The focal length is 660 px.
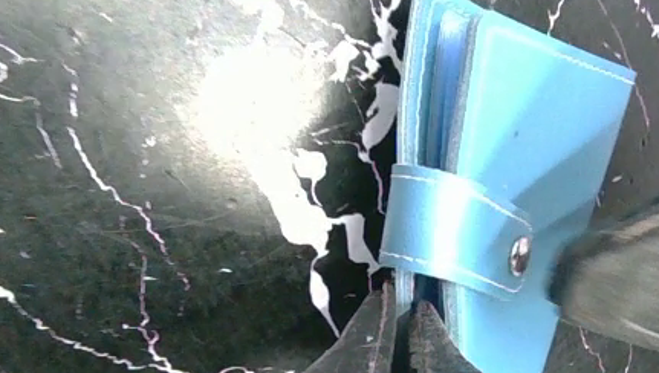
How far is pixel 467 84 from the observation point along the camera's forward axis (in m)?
0.14

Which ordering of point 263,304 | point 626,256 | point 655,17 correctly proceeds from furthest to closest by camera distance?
point 655,17
point 263,304
point 626,256

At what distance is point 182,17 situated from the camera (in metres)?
0.14

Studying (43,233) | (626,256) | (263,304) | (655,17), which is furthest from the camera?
(655,17)

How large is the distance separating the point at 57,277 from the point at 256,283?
4.2 centimetres

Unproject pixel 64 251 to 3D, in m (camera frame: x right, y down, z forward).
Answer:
(-0.052, 0.013, 0.138)

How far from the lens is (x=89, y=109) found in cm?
13.4

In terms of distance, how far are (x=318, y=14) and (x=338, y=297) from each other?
69 mm

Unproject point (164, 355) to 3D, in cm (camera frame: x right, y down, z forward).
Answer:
(-3.7, 3.8, 15.2)

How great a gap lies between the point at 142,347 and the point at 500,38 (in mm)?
104

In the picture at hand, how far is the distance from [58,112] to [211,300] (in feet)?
0.17

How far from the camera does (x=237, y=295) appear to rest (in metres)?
0.16

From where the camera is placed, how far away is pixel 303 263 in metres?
0.16

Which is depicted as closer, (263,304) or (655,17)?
(263,304)

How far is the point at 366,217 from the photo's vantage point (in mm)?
167

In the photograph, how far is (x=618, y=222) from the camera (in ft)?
0.40

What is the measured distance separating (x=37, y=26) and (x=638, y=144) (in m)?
0.17

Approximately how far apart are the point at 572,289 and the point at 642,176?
110 mm

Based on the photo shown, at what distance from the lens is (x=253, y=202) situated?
6.02 inches

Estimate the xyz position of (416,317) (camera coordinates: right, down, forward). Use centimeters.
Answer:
(1.8, 2.6, 13.0)

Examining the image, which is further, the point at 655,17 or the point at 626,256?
the point at 655,17

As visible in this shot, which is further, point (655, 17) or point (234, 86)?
point (655, 17)

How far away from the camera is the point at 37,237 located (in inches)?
5.33
